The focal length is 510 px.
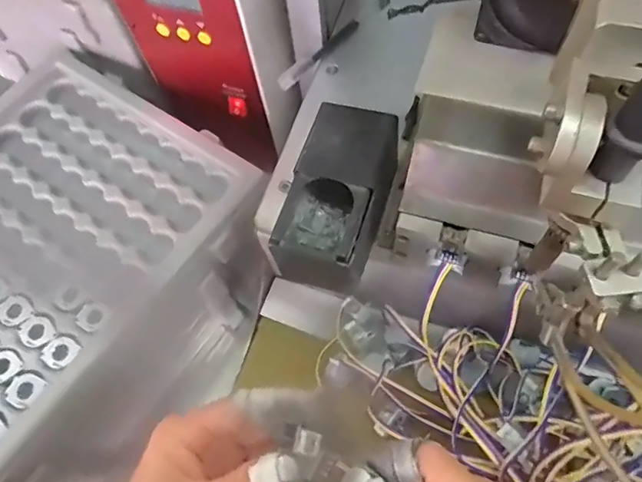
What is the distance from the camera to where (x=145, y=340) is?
411 mm

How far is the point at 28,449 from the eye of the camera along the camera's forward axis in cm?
36.1

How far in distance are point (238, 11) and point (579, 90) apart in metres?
0.285

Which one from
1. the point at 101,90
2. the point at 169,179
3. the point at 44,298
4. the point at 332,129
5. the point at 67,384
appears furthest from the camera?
the point at 101,90

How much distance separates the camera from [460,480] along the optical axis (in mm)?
213

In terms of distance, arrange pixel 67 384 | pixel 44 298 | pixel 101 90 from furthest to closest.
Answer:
pixel 101 90, pixel 44 298, pixel 67 384

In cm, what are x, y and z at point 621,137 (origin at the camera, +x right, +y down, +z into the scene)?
(10.1, -3.5, 17.0)

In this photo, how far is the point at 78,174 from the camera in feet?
1.544

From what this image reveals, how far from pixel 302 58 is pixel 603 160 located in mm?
313

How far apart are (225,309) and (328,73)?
0.243 meters

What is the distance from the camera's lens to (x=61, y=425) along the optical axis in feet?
1.241

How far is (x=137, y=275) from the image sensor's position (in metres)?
0.415

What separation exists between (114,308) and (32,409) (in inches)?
3.52

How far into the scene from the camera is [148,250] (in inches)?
16.85

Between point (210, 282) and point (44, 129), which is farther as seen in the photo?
point (44, 129)

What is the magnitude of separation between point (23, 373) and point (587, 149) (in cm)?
40.7

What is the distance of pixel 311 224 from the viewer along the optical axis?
364 mm

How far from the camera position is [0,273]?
42.4cm

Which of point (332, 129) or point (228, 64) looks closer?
point (332, 129)

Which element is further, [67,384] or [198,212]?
[198,212]

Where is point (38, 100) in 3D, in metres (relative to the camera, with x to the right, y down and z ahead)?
(-0.288, -0.143, 0.515)

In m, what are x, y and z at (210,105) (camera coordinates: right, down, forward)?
(-0.114, -0.139, 0.519)

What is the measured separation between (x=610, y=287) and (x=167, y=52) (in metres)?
0.400
